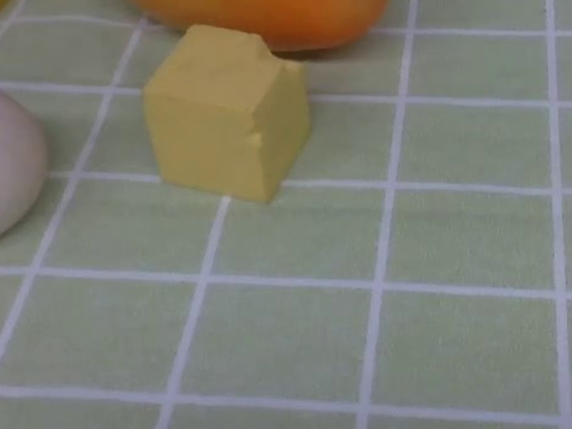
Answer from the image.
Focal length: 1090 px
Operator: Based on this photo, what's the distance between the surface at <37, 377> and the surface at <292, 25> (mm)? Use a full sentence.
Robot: Measured in 3D, the distance from the surface at <37, 377> to the surface at <292, 25> is 135 millimeters.
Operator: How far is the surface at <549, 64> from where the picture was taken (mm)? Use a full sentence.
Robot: Along the camera's viewing axis, the surface at <549, 64> is 353 millimeters out.
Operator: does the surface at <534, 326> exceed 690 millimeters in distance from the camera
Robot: no
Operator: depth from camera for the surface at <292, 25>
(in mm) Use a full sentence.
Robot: In camera coordinates, the surface at <292, 25> has a depth of 345 millimeters.
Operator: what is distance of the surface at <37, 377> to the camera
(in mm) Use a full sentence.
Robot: The distance from the camera to the surface at <37, 377> is 284 millimeters.
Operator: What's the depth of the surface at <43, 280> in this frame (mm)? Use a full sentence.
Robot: The z-distance from the camera to the surface at <43, 280> is 308 millimeters.
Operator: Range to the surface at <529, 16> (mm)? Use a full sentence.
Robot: From where the picture was taken, the surface at <529, 16> is about 374 millimeters away.
